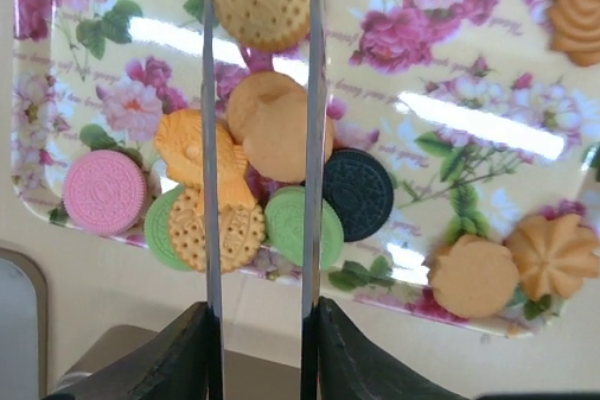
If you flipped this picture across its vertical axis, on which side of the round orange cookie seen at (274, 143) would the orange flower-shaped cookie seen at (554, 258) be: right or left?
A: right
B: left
B: left
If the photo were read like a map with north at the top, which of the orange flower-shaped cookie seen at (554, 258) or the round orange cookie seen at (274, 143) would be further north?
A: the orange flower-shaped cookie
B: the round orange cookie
B: the round orange cookie
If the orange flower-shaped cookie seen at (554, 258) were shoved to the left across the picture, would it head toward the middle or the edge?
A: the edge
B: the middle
B: the middle
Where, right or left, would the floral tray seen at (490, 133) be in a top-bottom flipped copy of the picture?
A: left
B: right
B: right
